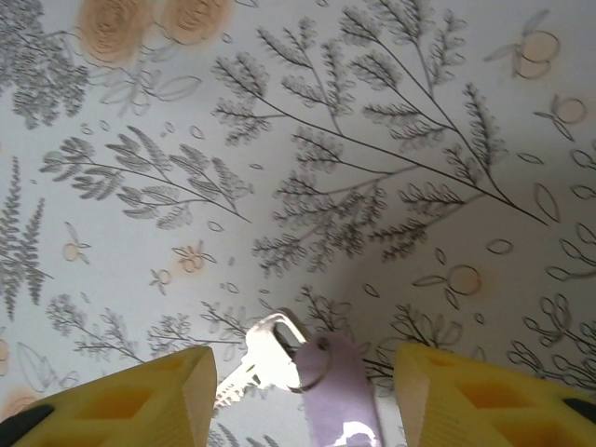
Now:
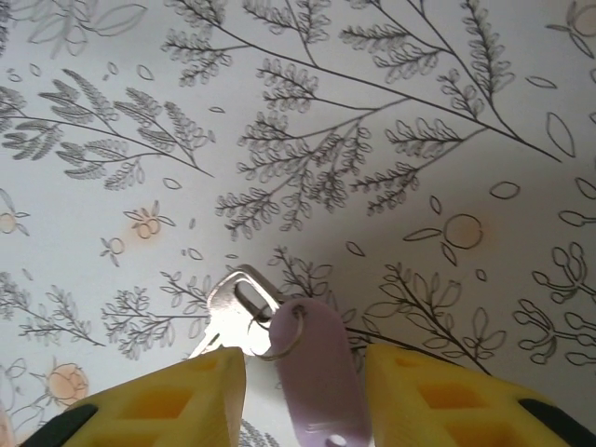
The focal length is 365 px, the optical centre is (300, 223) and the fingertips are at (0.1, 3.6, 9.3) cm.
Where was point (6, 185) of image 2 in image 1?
[73, 220]
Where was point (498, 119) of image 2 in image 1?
[494, 187]
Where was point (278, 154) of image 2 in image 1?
[307, 206]
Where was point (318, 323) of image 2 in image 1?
[338, 353]
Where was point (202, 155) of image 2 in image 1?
[242, 204]
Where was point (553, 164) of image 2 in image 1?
[541, 227]
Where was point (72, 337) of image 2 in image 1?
[120, 355]
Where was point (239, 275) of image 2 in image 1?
[278, 317]
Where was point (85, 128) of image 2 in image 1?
[143, 175]
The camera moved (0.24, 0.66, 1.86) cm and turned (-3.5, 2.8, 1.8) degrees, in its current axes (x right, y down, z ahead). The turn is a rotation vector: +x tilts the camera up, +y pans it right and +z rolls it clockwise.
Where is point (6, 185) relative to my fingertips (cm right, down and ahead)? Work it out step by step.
In image 1: (73, 220)
Lens distortion: small
With the camera's turn undone = (73, 220) rotated by (3.5, -2.8, -1.8) degrees = (47, 205)
Parallax in x = 47 - 6 = 41 px
Pixels from centre = 47 - 300 = -253 px
Depth = (focal length · move right - pixels from centre · move ahead) / parallax = (365 · 0.24 - (-253) · 1.86) / 41 = (87.6 - (-470.58)) / 41 = 558.18 / 41 = 13.6 cm
Right of the camera = (x - centre x) · depth / focal length = (6 - 300) · 13.6 / 365 = -11.0 cm
Down from the camera = (y - centre y) · depth / focal length = (185 - 223) · 13.6 / 365 = -1.4 cm
Offset = (right, down, depth) - fingertips = (-11.0, -1.4, 13.6) - (0.1, 3.6, 9.3) = (-11.1, -5.0, 4.3) cm
Would closing now pinch that exact spot? no
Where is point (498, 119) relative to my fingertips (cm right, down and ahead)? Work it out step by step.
In image 1: (494, 187)
Lens distortion: small
With the camera's turn undone = (494, 187) rotated by (3.5, -2.8, -1.8) degrees = (472, 160)
Parallax in y = 160 - 119 = 41 px
Pixels from centre = 160 - 223 = -63 px
Depth = (focal length · move down - pixels from centre · move ahead) / parallax = (365 · 0.66 - (-63) · 1.86) / 41 = (240.9 - (-117.18)) / 41 = 358.08 / 41 = 8.7 cm
Right of the camera = (x - centre x) · depth / focal length = (498 - 300) · 8.7 / 365 = 4.7 cm
Down from the camera = (y - centre y) · depth / focal length = (119 - 223) · 8.7 / 365 = -2.5 cm
Offset = (right, down, depth) - fingertips = (4.7, -2.5, 8.7) - (0.1, 3.6, 9.3) = (4.6, -6.1, -0.6) cm
Would closing now pinch that exact spot? no
